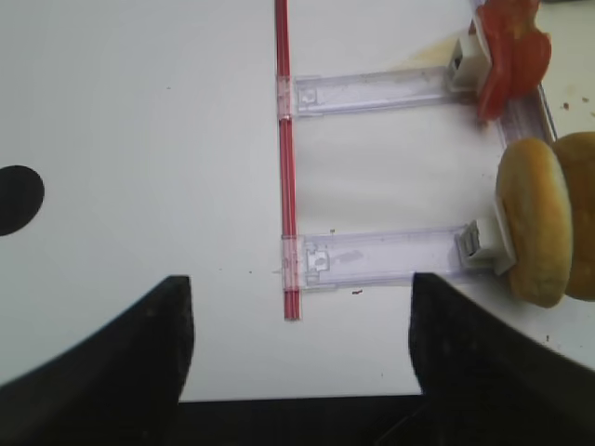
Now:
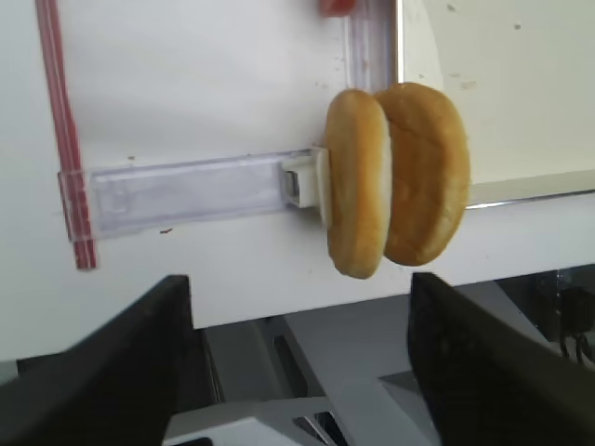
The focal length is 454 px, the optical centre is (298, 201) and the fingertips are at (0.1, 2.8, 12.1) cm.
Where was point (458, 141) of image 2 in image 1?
out of view
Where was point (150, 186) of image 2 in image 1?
[346, 251]
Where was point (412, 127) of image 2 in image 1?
[578, 159]
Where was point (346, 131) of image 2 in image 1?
[518, 161]
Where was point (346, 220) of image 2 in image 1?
[528, 236]
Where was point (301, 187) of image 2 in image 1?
[480, 231]
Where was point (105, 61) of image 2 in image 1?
[321, 162]
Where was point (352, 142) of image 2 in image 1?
[525, 167]
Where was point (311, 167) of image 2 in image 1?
[488, 214]
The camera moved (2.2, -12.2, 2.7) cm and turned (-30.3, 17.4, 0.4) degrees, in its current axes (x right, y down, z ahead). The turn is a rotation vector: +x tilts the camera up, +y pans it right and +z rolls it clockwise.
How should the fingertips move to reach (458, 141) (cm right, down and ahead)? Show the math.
Same point in image 1: out of view, so can't triangulate
Depth by eye: about 19.2 cm
Right of the camera = (x - centre x) * depth / focal length = (458 - 298) * 19.2 / 454 = 6.8 cm
Down from the camera = (y - centre y) * depth / focal length = (141 - 201) * 19.2 / 454 = -2.5 cm
From the fingertips = (right, down, depth) - fingertips = (6.8, -2.5, 19.2) - (0.1, 2.8, 12.1) = (6.7, -5.3, 7.1) cm
Would closing now pinch that exact spot? no
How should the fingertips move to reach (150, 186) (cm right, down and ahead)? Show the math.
Same point in image 1: (346, 251)
Lens distortion: small
With the camera's turn undone = (346, 251) rotated by (30.3, -17.4, -0.4) degrees = (201, -4)
Shift in y = -4 - 186 = -190 px
Pixels from centre = -4 - 201 = -205 px
Depth = (focal length * move down - pixels from centre * move ahead) / shift = (454 * (-12.2) - (-205) * 2.7) / (-190) = (-5538.8 - (-553.5)) / (-190) = -4985.3 / (-190) = 26.2 cm
Right of the camera = (x - centre x) * depth / focal length = (150 - 298) * 26.2 / 454 = -8.5 cm
Down from the camera = (y - centre y) * depth / focal length = (186 - 201) * 26.2 / 454 = -0.9 cm
From the fingertips = (right, down, depth) - fingertips = (-8.5, -0.9, 26.2) - (0.1, 2.8, 12.1) = (-8.6, -3.7, 14.1) cm
Would closing now pinch that exact spot? no
